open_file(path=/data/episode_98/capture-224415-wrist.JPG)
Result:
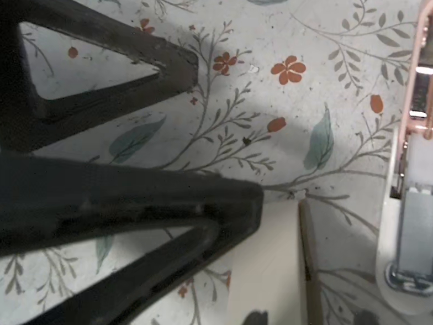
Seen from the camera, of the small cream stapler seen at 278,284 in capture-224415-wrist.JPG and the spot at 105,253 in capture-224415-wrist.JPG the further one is the spot at 105,253 in capture-224415-wrist.JPG.
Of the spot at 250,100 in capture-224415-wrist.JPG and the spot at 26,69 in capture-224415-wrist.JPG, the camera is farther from the spot at 250,100 in capture-224415-wrist.JPG.
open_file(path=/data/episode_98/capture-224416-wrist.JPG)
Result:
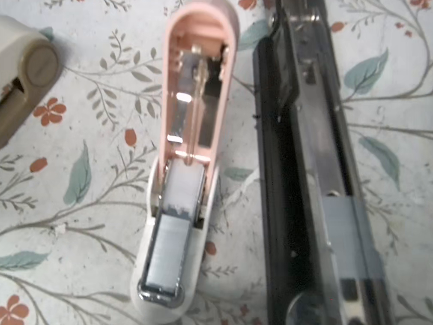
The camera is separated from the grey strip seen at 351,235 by 10.0 cm.
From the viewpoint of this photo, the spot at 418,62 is 17.2 cm away.
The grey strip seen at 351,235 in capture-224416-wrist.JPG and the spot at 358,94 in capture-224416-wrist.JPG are 8.8 cm apart.
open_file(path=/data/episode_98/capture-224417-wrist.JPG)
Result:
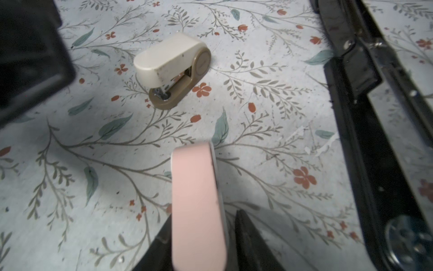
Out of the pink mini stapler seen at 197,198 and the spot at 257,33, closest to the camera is the pink mini stapler seen at 197,198.
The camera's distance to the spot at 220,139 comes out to 12.1 cm.
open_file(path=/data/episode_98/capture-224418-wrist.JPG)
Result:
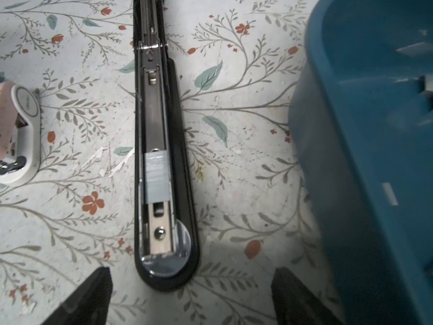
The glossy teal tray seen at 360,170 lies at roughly 7.4 cm from the camera.
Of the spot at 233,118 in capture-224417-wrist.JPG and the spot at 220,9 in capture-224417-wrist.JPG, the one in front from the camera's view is the spot at 233,118 in capture-224417-wrist.JPG.
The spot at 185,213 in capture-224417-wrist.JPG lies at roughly 7.0 cm from the camera.
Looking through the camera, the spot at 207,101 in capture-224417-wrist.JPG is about 13.8 cm away.
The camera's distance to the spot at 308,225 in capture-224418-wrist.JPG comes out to 13.2 cm.
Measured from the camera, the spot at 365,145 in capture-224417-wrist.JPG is 10.0 cm away.
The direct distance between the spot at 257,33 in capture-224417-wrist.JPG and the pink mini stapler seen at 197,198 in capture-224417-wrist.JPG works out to 17.5 cm.
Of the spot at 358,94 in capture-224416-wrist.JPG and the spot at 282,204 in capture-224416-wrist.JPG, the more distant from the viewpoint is the spot at 358,94 in capture-224416-wrist.JPG.
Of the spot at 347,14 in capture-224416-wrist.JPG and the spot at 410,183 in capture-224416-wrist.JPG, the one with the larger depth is the spot at 347,14 in capture-224416-wrist.JPG.
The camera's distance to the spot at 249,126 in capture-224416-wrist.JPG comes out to 15.3 cm.
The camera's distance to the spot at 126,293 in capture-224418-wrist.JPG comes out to 11.3 cm.
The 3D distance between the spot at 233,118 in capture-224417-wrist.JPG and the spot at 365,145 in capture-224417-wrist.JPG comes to 8.9 cm.
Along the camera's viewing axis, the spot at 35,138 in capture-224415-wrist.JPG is 16.8 cm out.
